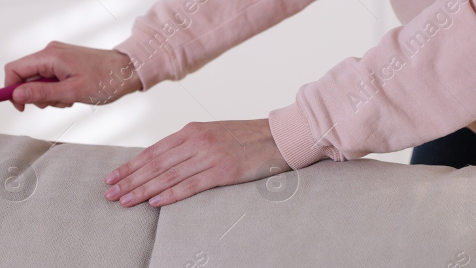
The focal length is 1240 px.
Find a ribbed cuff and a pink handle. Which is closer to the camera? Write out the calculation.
Ribbed cuff: at (298, 138), depth ~ 117.9 cm
Pink handle: at (10, 89), depth ~ 133.6 cm
Comparison: 117.9 < 133.6
Answer: ribbed cuff
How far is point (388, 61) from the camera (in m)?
1.142
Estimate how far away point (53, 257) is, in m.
1.122
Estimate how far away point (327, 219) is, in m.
1.118
